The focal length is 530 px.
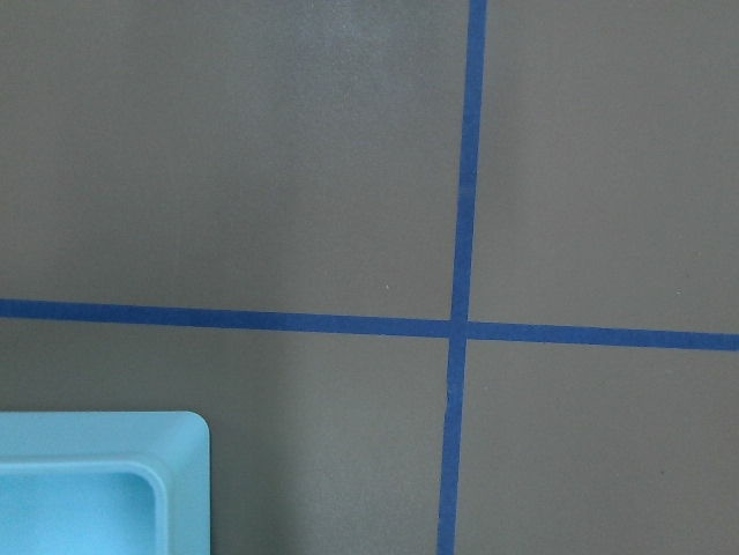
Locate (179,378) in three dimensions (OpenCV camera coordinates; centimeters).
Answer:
(-10.5, 5.7, 29.5)

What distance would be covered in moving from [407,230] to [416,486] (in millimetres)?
146

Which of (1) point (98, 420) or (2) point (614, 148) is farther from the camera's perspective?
(2) point (614, 148)

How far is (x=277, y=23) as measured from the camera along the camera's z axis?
0.29m

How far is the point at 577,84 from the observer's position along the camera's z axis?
30.4 centimetres

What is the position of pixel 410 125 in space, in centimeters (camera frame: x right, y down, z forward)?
(2.3, -8.4, 29.9)

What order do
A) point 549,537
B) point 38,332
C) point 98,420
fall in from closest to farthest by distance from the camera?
point 98,420 → point 38,332 → point 549,537

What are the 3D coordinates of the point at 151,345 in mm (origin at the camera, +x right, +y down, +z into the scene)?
(-120, 38, 294)

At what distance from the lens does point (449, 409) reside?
1.002 ft

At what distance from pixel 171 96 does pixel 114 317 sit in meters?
0.12

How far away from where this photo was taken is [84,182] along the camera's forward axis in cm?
28.9

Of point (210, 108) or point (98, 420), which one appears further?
point (210, 108)

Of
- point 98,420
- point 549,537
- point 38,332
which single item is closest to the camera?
point 98,420

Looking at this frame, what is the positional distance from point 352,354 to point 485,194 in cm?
11.8

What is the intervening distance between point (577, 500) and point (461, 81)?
0.823 ft

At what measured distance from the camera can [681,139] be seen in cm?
30.8

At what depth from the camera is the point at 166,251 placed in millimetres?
293

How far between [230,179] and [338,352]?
0.371ft

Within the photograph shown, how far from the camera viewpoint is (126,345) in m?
0.29

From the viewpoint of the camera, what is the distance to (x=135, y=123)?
0.29 metres

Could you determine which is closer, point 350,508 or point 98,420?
point 98,420

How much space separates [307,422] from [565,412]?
149 millimetres

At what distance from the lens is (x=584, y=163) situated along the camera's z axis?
0.30 meters
